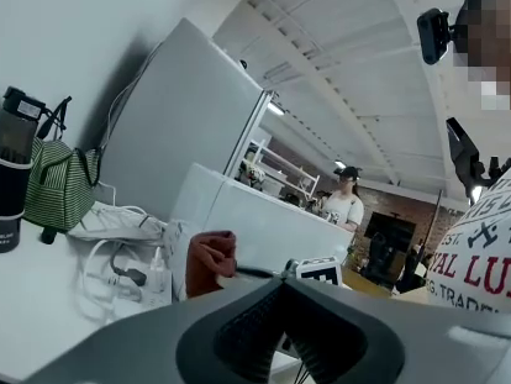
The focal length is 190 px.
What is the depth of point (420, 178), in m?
3.896
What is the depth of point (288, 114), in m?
4.207
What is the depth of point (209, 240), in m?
0.259
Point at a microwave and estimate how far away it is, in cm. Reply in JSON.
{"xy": [242, 225], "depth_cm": 31.8}
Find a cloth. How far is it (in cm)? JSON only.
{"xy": [207, 259], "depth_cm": 23.2}
